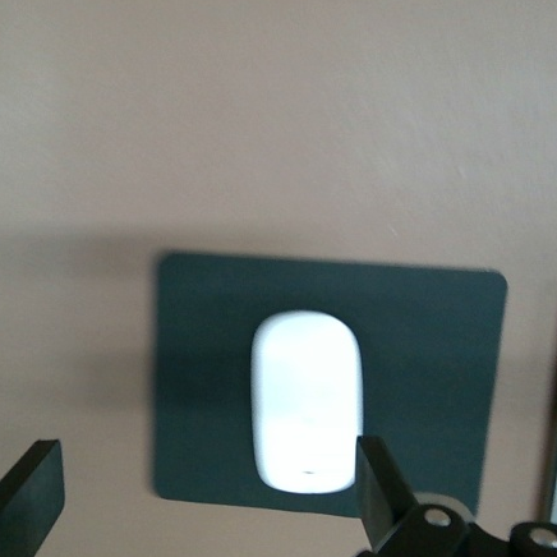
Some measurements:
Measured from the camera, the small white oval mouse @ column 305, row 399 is 0.277 m away.
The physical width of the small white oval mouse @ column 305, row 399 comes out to 0.062 m.
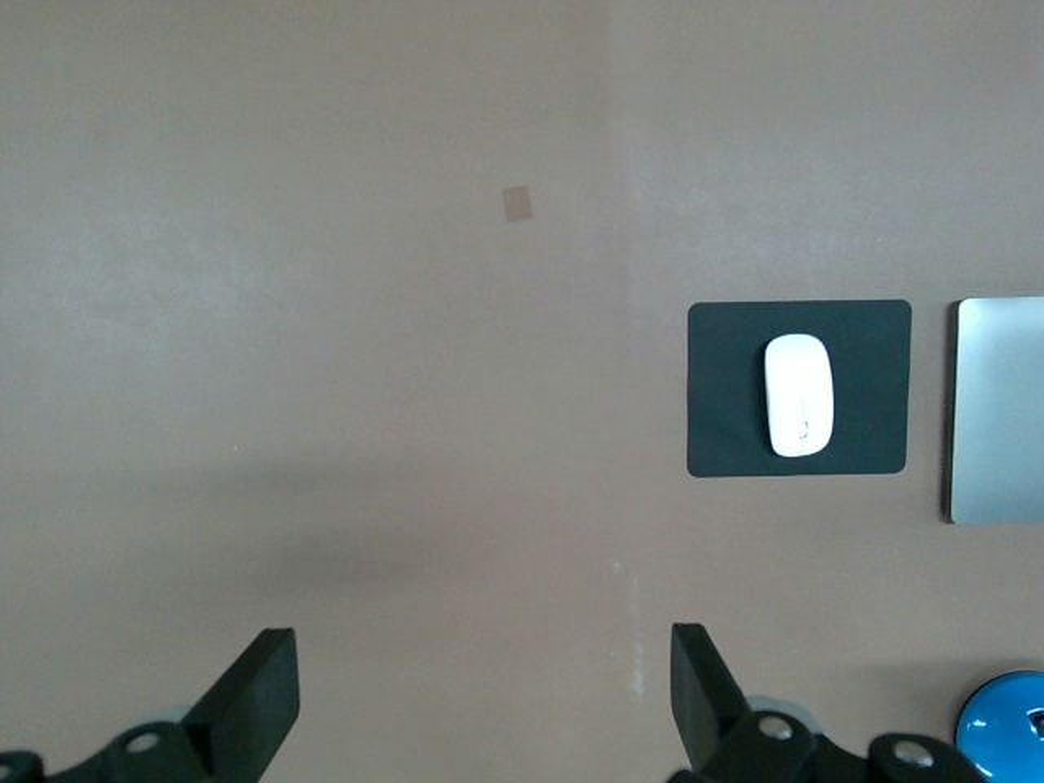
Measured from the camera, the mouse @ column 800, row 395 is 0.560 m away.
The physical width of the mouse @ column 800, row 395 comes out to 0.060 m.
